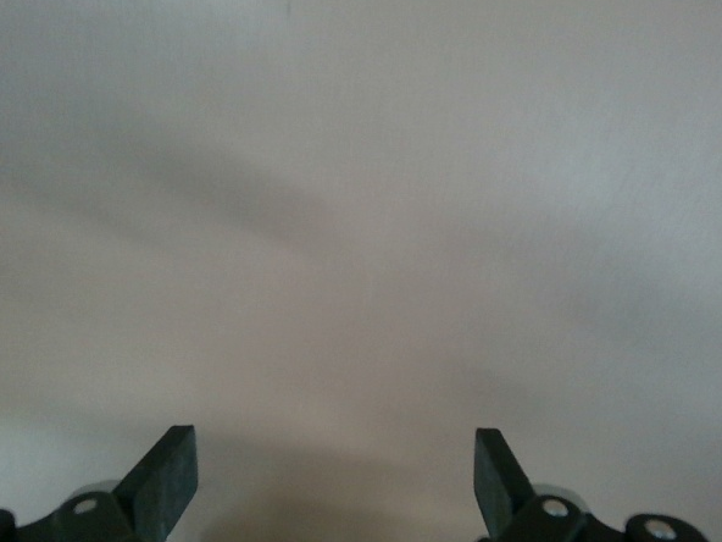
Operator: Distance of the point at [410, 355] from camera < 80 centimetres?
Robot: yes
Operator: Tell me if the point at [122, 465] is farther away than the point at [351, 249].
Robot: yes
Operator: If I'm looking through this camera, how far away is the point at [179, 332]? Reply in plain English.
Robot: The camera sees the point at [179, 332] at a depth of 36.5 centimetres.
